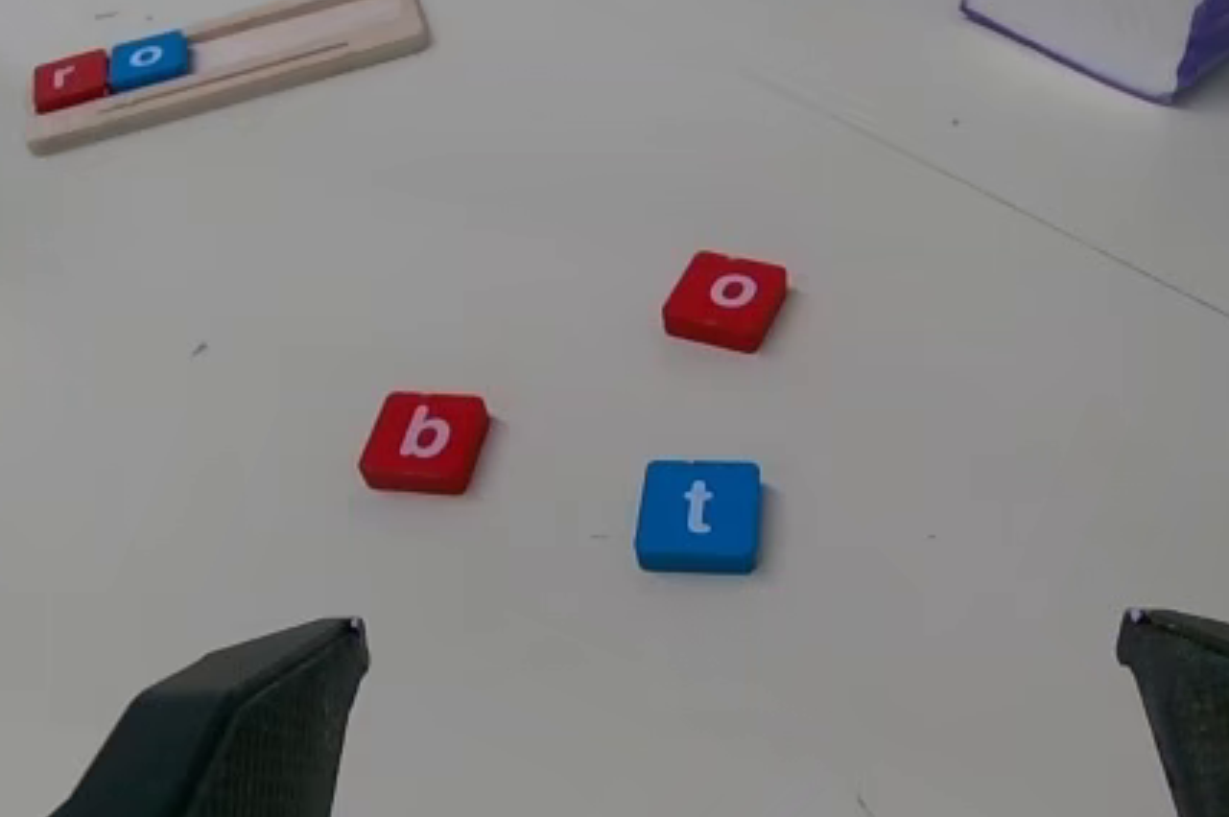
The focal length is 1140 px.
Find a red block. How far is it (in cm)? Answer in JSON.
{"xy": [427, 438], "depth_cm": 30.6}
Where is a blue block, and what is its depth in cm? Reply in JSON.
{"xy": [700, 504], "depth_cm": 28.0}
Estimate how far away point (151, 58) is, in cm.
44.5
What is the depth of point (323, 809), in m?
0.09
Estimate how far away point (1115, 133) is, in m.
0.37
